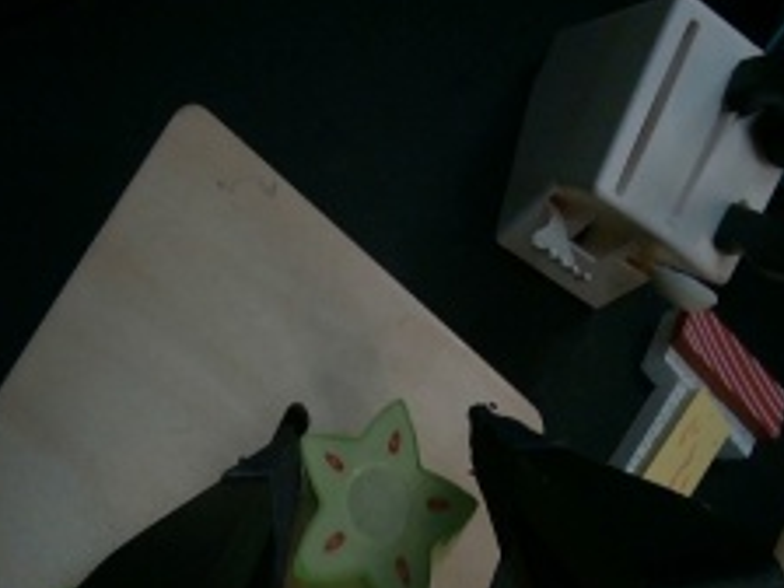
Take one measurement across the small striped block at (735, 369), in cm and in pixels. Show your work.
Actual size ≈ 2.9 cm
Edges: (713, 391), (751, 355)
Size in the image = √((751 - 713)² + (391 - 355)²) = 52 px
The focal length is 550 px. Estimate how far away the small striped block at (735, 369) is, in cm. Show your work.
Depth = focal length × actual size / size in the image = 550 × 2.9 / 52 = 30.7 cm
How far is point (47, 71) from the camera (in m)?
0.251
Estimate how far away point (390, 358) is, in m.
0.185
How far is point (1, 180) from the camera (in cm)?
24.0
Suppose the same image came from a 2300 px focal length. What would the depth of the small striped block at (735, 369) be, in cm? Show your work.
Depth = focal length × actual size / size in the image = 2300 × 2.9 / 52 = 128.3 cm
